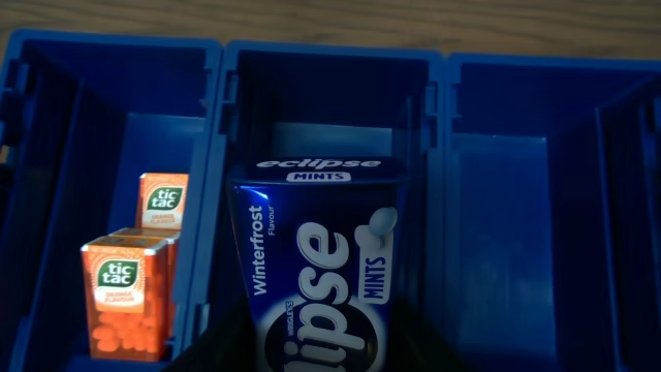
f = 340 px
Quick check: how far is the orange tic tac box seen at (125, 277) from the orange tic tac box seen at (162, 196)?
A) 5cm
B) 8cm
A
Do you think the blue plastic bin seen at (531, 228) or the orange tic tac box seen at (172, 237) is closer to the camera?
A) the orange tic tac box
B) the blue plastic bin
A
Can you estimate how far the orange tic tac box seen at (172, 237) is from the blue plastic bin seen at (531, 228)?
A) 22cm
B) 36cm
A
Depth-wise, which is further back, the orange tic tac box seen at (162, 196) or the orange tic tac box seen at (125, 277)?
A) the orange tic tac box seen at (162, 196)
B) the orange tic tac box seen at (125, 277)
A
